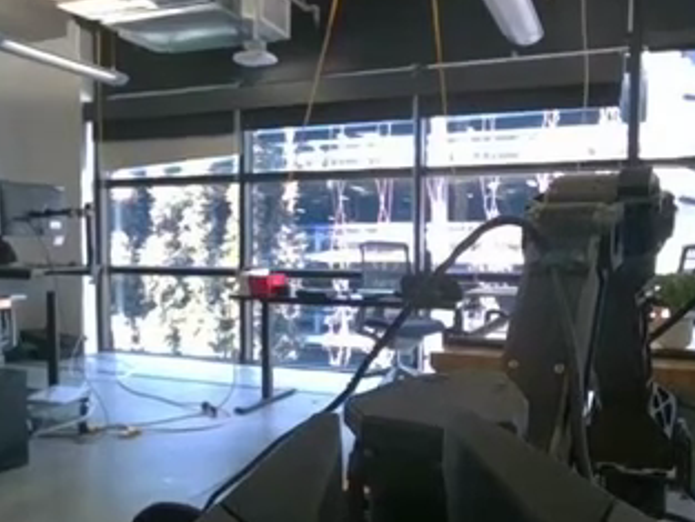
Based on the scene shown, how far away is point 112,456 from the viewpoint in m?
3.81

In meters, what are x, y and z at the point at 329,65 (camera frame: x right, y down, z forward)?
(-0.133, -1.403, 5.267)

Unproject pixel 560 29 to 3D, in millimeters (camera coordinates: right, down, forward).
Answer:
(1358, -1471, 4697)

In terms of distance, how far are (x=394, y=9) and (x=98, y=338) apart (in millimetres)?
3404

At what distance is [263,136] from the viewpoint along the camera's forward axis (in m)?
5.47

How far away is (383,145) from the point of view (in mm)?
5136

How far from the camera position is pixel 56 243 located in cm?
491.6

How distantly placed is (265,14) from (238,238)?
1.61 meters

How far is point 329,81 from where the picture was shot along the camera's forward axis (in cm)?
526.2

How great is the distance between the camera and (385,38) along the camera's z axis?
512.0 cm

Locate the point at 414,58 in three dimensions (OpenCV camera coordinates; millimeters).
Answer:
(454, -1387, 5049)

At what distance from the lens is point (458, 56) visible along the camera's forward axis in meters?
4.94

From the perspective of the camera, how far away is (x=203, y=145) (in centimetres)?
562.4

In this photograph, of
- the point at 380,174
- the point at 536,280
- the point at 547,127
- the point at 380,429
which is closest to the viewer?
the point at 380,429

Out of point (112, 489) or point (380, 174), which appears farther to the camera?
point (380, 174)

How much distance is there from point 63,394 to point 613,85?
413.4 cm

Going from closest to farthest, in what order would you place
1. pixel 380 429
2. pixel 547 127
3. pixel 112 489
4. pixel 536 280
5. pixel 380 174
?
pixel 380 429, pixel 536 280, pixel 112 489, pixel 547 127, pixel 380 174

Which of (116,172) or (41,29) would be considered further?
(116,172)

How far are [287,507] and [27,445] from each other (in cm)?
417.1

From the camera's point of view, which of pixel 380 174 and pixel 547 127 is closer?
pixel 547 127

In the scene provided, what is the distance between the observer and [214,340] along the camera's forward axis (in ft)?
18.01

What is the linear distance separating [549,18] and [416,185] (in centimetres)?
135.5

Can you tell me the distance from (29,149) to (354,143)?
248.8cm
